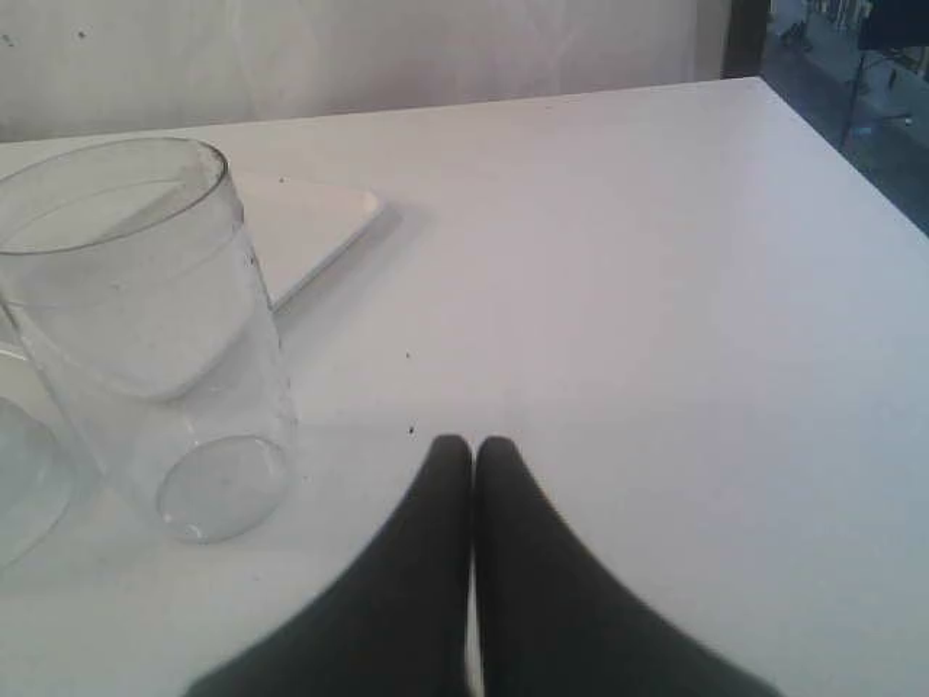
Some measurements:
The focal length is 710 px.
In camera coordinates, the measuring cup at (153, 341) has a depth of 23.5 cm.
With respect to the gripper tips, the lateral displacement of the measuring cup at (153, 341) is 10.1 cm to the left.
